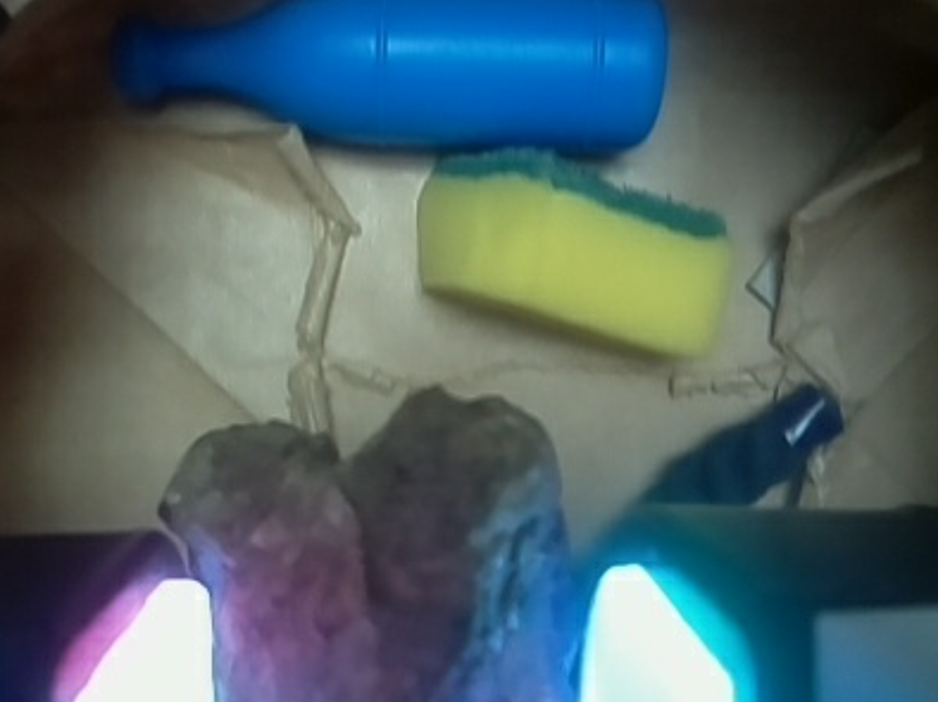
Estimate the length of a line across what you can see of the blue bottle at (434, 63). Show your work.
True span: about 11.3 cm
Opposite edges: (115, 54), (664, 70)
Span in the image = sqrt((664 - 115)^2 + (70 - 54)^2) = 549 px
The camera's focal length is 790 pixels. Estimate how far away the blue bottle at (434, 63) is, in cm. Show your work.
Depth = focal length * true span / span in the image = 790 * 11.3 / 549 = 16.3 cm
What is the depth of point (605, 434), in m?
0.178
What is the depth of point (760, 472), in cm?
17.0
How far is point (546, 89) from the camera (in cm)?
15.6
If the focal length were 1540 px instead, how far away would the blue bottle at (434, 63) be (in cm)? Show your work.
Depth = focal length * true span / span in the image = 1540 * 11.3 / 549 = 31.7 cm
